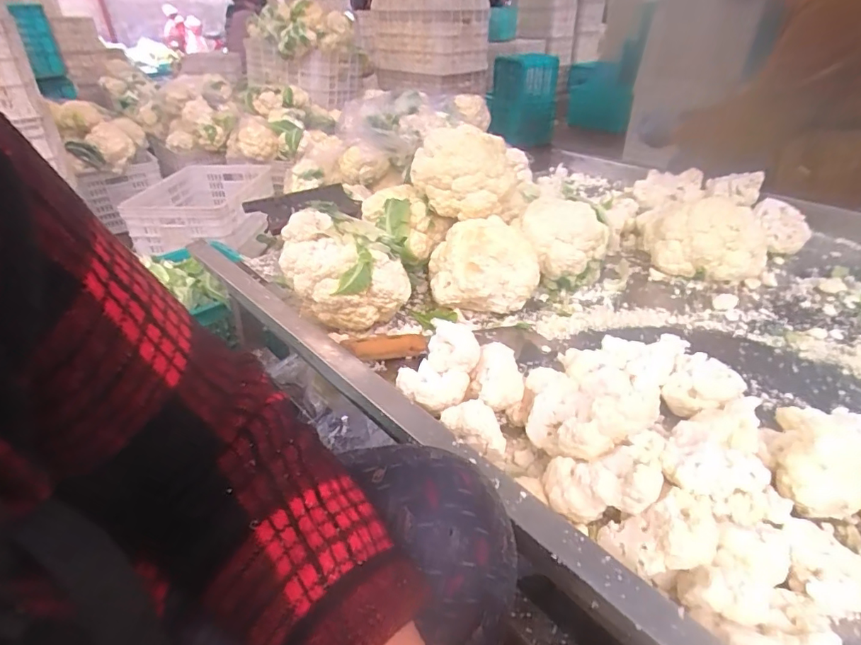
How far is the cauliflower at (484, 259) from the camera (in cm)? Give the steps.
Edge pixels: (428, 265), (539, 265)
Physical size ≈ 17.0 cm
Size in the image = 539 − 428 = 111 px
Focal length ≈ 500 px
Depth = focal length × physical size / size in the image = 500 × 17.0 / 111 = 76.6 cm
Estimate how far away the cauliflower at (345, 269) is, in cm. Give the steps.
Edge pixels: (280, 269), (406, 270)
Physical size ≈ 17.9 cm
Size in the image = √((406 − 280)² + (270 − 269)²) = 126 px
Depth = focal length × physical size / size in the image = 500 × 17.9 / 126 = 71.0 cm
